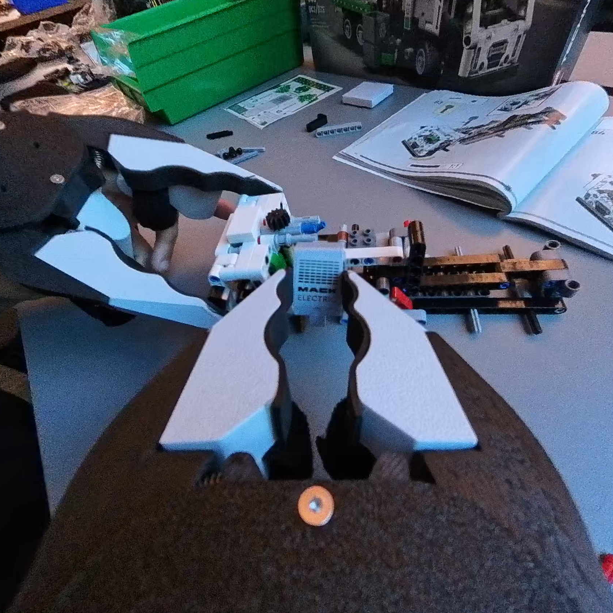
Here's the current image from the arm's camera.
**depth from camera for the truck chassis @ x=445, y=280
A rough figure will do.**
0.18 meters.

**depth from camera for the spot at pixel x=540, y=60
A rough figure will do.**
0.28 meters.

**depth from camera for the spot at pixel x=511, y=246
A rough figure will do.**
0.21 meters.

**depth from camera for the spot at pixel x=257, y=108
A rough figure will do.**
0.44 meters.

